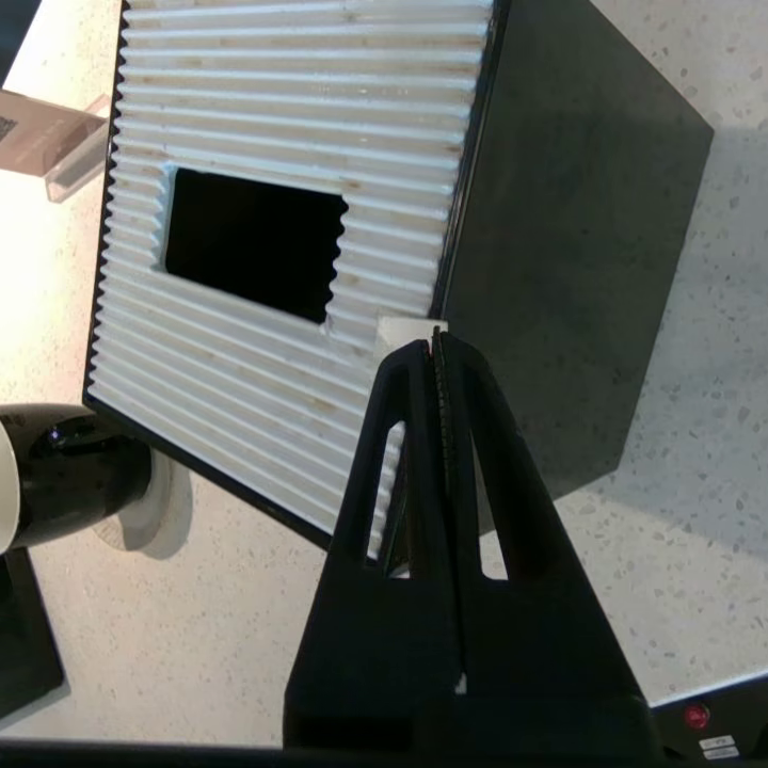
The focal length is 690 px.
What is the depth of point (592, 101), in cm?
16.5
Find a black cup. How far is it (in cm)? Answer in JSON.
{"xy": [53, 470], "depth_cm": 40.8}
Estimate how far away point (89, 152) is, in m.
0.487
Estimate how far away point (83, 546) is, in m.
0.538
